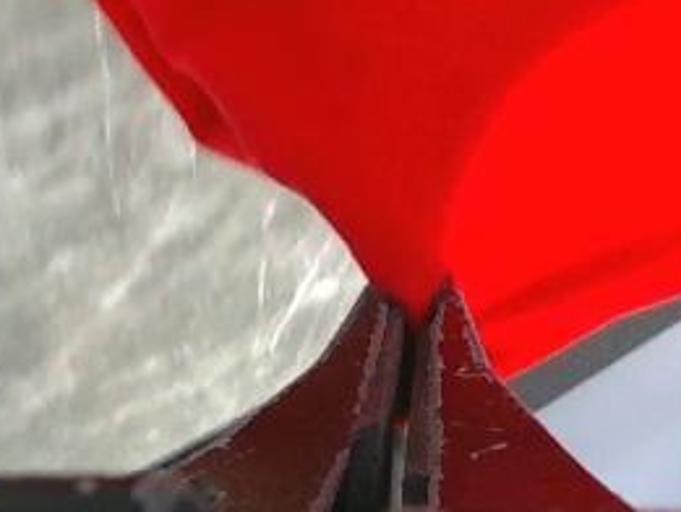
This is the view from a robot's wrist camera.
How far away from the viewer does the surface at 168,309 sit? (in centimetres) 32.9cm
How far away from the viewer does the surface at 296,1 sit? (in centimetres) 19.2cm
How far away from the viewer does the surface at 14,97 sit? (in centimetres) 24.9cm
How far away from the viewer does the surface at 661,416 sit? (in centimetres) 65.2cm
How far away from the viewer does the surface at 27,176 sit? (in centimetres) 26.7cm
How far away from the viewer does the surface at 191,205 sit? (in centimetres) 30.3cm
